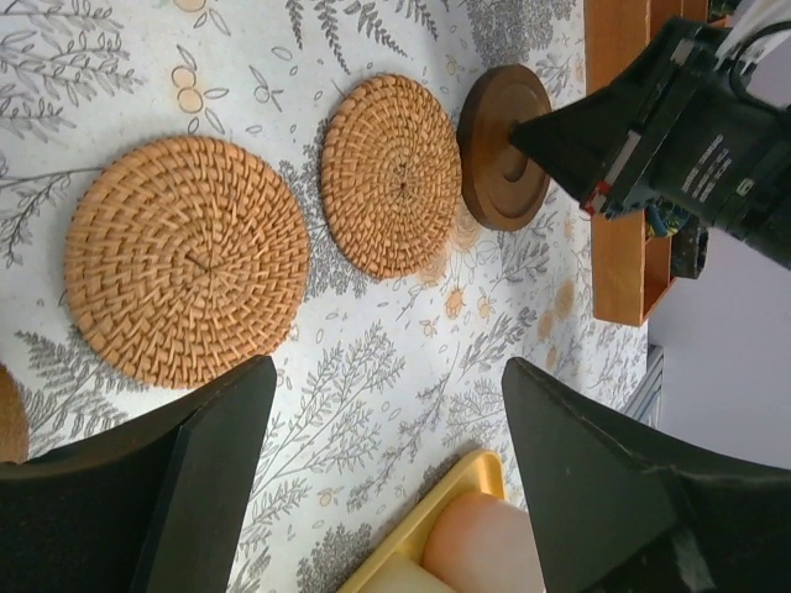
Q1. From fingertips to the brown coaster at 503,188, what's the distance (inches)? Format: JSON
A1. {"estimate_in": 8.5}

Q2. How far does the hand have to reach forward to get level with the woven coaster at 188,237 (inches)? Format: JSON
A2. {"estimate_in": 2.1}

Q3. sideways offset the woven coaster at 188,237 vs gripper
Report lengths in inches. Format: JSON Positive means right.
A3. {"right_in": -3.0}

